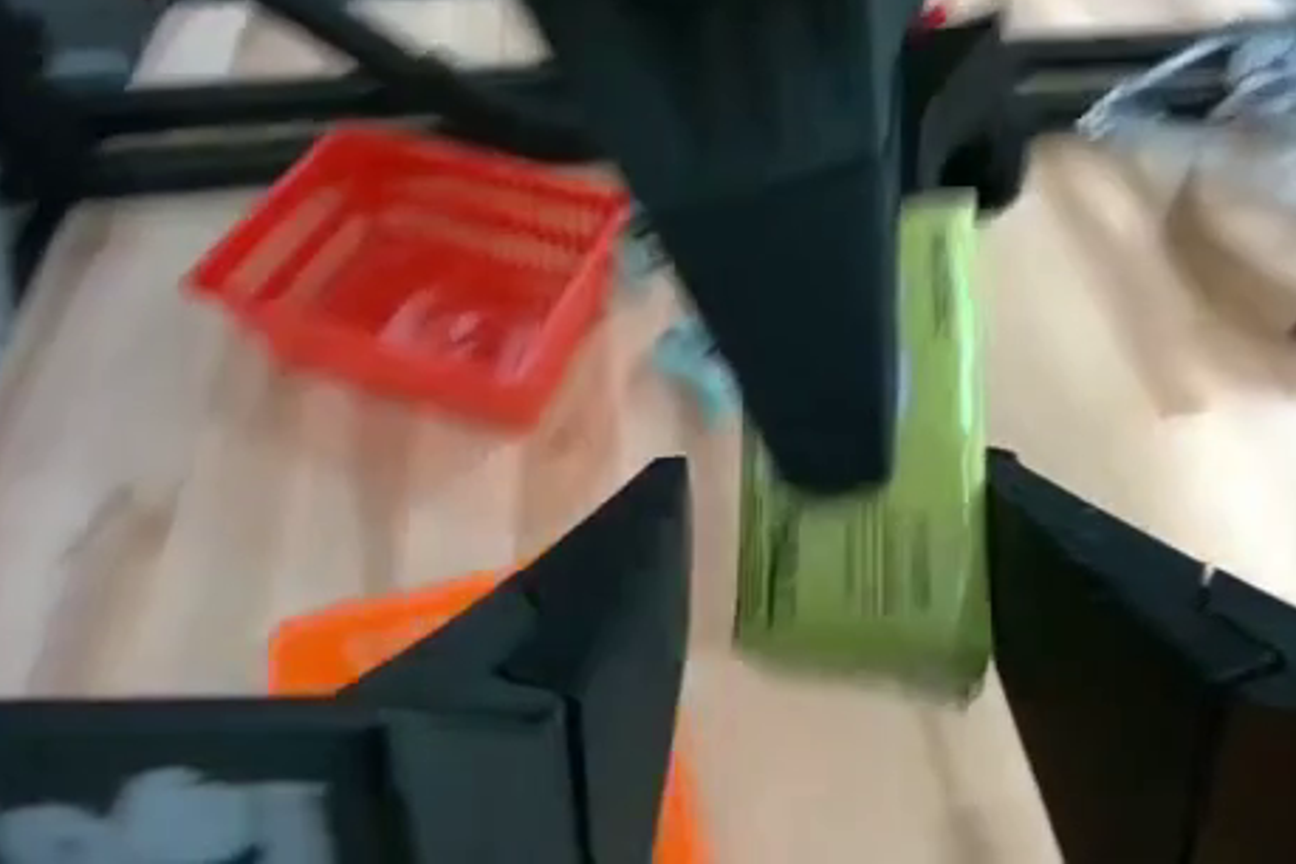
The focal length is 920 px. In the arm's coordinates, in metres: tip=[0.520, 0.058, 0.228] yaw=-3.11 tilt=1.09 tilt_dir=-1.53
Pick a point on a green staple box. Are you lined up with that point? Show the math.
Green staple box: pixel (862, 563)
Spot straight below the gripper: (850, 511)
Offset right in the image: about 0.001 m
Offset up in the image: about -0.010 m
Image right, in the arm's axes = (cos(yaw), sin(yaw)) = (cos(-3.11), sin(-3.11)) = (-1.000, -0.032)
Image up, in the arm's axes = (-sin(yaw), cos(yaw)) = (0.032, -1.000)
Move = offset right * image right + offset up * image up = 0.001 * (-1.000, -0.032) + (-0.010) * (0.032, -1.000) = (-0.001, 0.010) m
Goal = tip + move = (0.520, 0.058) + (-0.001, 0.010) = (0.519, 0.068) m
Distance to move = sqrt((-0.001)^2 + 0.010^2) = 0.010 m
Lined up (within 0.02 m)? 0.010 < 0.02, so yes
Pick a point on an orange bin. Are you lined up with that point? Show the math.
Orange bin: pixel (410, 266)
Spot straight below the gripper: (850, 511)
Offset right in the image: about -0.186 m
Offset up in the image: about 0.273 m
Image right, in the arm's axes = (cos(yaw), sin(yaw)) = (cos(-3.11), sin(-3.11)) = (-1.000, -0.032)
Image up, in the arm's axes = (-sin(yaw), cos(yaw)) = (0.032, -1.000)
Move = offset right * image right + offset up * image up = -0.186 * (-1.000, -0.032) + 0.273 * (0.032, -1.000) = (0.195, -0.267) m
Goal = tip + move = (0.520, 0.058) + (0.195, -0.267) = (0.715, -0.209) m
Distance to move = sqrt(0.195^2 + (-0.267)^2) = 0.331 m
Lined up (within 0.02 m)? 0.331 >= 0.02, so no
